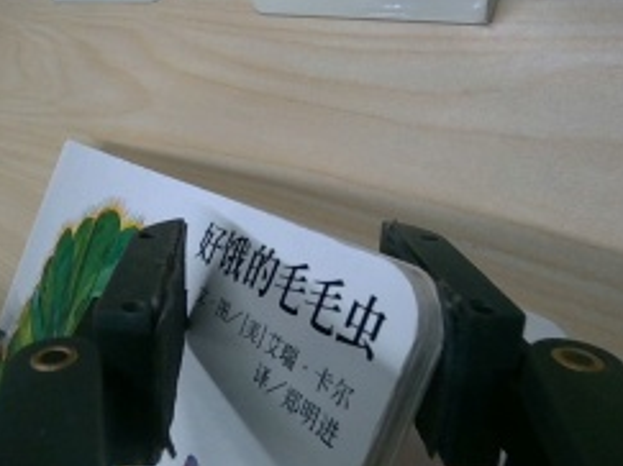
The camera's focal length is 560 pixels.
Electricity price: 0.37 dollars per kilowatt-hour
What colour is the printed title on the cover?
The printed title is black.

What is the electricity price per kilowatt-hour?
0.37 dollars per kilowatt-hour

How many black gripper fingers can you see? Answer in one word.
Two

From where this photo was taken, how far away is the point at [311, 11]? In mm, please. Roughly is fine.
177

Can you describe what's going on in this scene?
A white picture book with Chinese text and part of a green caterpillar on its cover lies on a pale wooden surface. Two dark gripper fingers are positioned around it. Parts of other pale objects show at the top edge.

